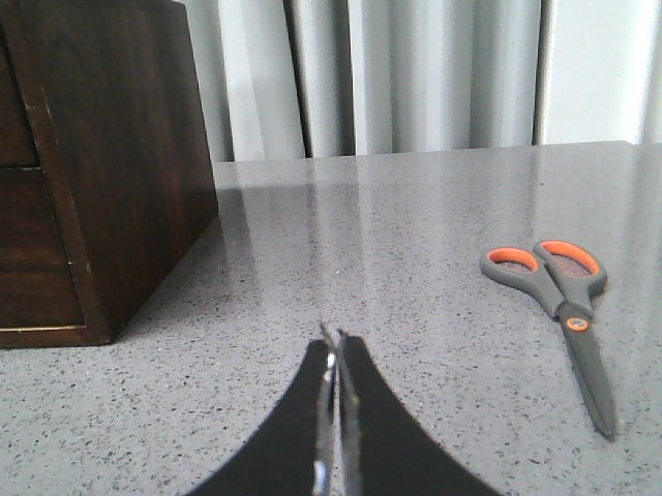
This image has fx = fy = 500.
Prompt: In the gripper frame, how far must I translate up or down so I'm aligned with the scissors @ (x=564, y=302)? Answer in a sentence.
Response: For the arm to point straight at the scissors @ (x=564, y=302), its up/down shift in the gripper's frame is 7.4 cm down.

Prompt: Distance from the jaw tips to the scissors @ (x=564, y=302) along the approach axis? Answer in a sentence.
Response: Only counting the approach direction, the scissors @ (x=564, y=302) are forward of the fingertip plane by 17.4 cm.

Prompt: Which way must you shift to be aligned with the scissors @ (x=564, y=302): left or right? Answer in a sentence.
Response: To grasp the scissors @ (x=564, y=302), the jaws have to slide right.

